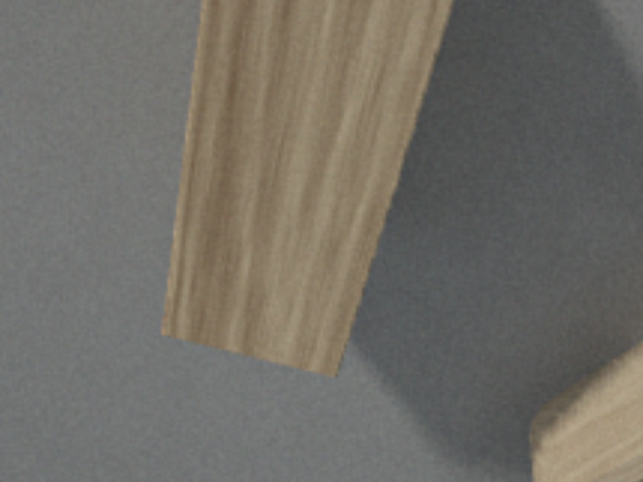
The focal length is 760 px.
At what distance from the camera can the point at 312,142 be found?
117 mm

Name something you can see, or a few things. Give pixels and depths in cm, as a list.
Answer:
- block [315, 43]: 10.9 cm

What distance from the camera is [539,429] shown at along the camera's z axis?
0.649ft

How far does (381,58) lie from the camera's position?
10.8cm

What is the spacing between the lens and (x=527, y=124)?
161mm

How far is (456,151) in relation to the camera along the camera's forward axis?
0.17 meters
